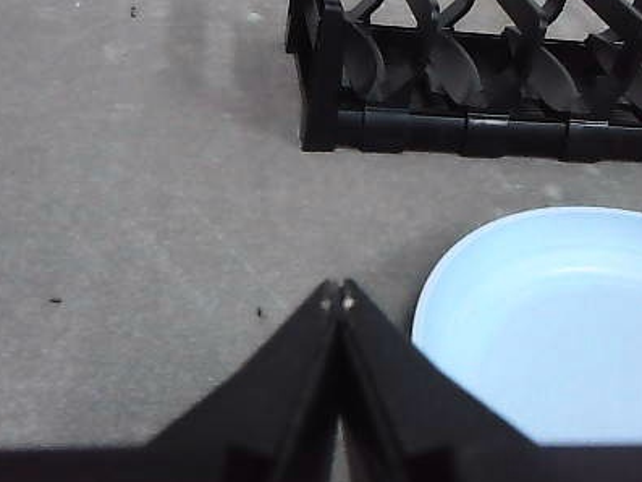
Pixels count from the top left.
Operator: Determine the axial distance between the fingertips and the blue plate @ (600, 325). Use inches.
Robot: Approximately 5.3 in.
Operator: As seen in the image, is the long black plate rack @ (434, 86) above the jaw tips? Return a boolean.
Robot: True.
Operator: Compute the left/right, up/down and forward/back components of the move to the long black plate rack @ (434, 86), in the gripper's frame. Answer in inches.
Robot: It's 2.0 in right, 1.2 in down and 10.4 in forward.
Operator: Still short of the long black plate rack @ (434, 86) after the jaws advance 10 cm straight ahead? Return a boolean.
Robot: True
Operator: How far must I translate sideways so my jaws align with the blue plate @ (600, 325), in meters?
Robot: From here, 0.105 m right.
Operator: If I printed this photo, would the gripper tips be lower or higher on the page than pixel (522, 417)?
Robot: In the photo, the gripper tips appear higher than pixel (522, 417).
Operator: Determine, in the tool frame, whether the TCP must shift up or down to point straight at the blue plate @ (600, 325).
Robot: For pointing at the blue plate @ (600, 325), the required vertical shift in the tool frame is down.
